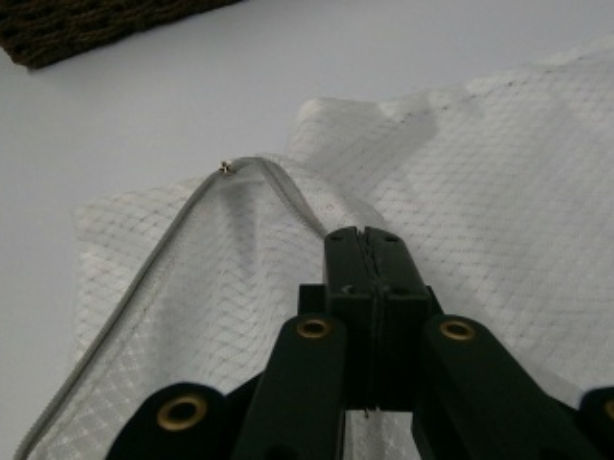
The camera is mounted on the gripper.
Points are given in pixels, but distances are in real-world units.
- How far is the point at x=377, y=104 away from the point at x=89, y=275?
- about 17.8 cm
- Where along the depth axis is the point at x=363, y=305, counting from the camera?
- about 7.7 cm
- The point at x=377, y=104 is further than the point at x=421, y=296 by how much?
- about 16.1 cm
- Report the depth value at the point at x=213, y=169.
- about 23.4 cm
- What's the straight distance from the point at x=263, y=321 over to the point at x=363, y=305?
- about 10.5 cm
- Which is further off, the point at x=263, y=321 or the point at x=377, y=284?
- the point at x=263, y=321
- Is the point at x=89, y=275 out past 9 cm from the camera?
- yep
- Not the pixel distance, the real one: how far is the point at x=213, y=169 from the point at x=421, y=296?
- about 17.9 cm
